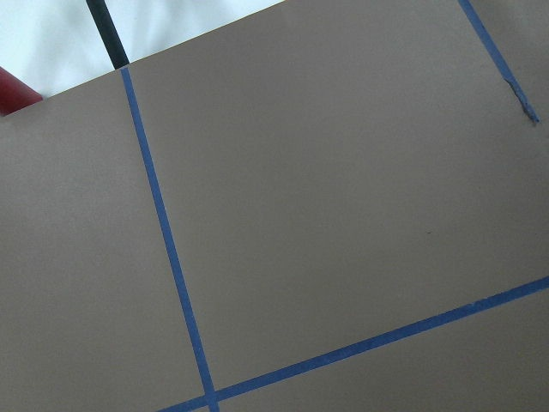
What's the camera's distance to the spot at (108, 44)?
56.2 centimetres

What's the straight distance from the spot at (108, 44) over to the spot at (392, 229)?
46.3 centimetres

Distance from the spot at (191, 156) to the spot at (491, 245)?
32.9 centimetres

Depth estimate for the spot at (489, 282), please.
37.9 centimetres

